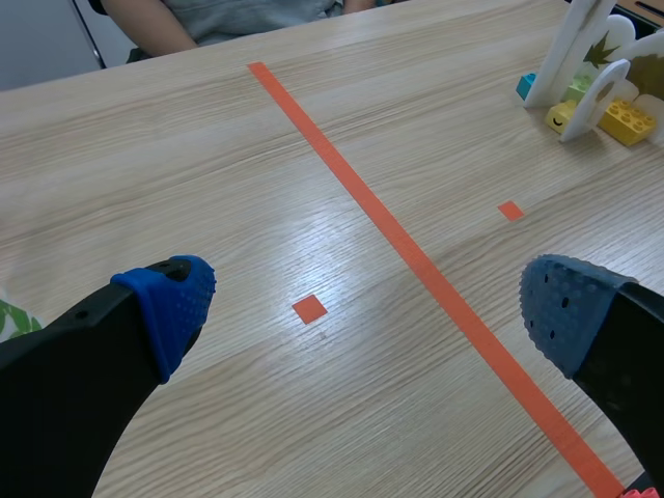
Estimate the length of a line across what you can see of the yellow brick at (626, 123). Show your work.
True size ≈ 3.7 cm
Edges: (616, 139), (636, 109)
Size in pixels = sqrt((636 - 616)^2 + (139 - 109)^2) = 36 px
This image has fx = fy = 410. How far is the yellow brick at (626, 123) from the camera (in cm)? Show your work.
Depth = focal length * true size / size in pixels = 410 * 3.7 / 36 = 42.1 cm
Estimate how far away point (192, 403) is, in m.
0.266
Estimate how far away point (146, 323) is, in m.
0.087
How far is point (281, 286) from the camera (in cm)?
31.8
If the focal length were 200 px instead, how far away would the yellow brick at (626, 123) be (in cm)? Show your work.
Depth = focal length * true size / size in pixels = 200 * 3.7 / 36 = 20.6 cm
